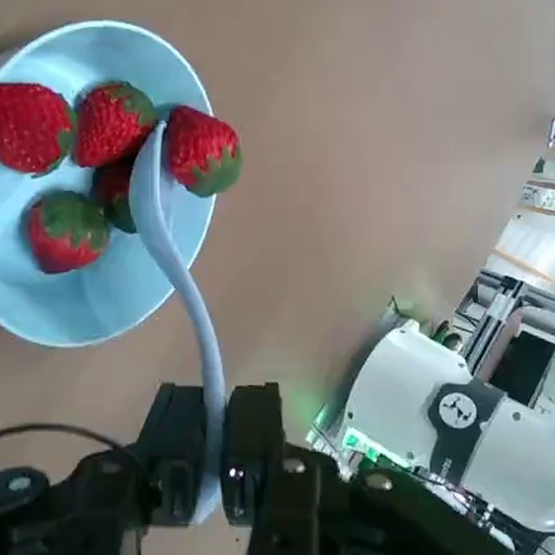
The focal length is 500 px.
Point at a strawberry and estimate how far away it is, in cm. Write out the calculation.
Location: (25, 122)
Edges: (4, 164), (49, 89)
Span in the image = sqrt((49 - 4)^2 + (164 - 89)^2) = 87 px
Real span ≈ 3.1 cm
Depth = focal length * real span / span in the image = 500 * 3.1 / 87 = 17.8 cm
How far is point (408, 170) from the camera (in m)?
0.503
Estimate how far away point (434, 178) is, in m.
0.563
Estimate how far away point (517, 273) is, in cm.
357.1
